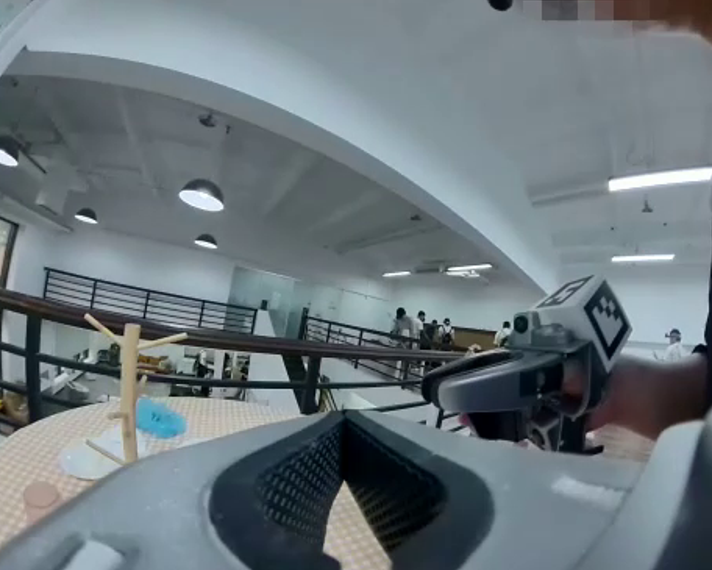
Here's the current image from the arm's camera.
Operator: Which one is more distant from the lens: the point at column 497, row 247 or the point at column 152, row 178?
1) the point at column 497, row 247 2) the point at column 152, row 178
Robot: 2) the point at column 152, row 178
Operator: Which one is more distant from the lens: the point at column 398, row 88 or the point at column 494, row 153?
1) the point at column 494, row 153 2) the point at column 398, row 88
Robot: 1) the point at column 494, row 153
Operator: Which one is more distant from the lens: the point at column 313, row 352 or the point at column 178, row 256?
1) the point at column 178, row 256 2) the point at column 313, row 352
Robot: 1) the point at column 178, row 256
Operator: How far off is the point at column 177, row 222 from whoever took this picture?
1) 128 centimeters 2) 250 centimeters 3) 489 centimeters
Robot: 3) 489 centimeters
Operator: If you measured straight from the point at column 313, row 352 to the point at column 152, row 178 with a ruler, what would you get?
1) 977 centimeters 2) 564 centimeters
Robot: 2) 564 centimeters
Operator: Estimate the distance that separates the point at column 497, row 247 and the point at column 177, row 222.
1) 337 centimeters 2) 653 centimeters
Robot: 2) 653 centimeters
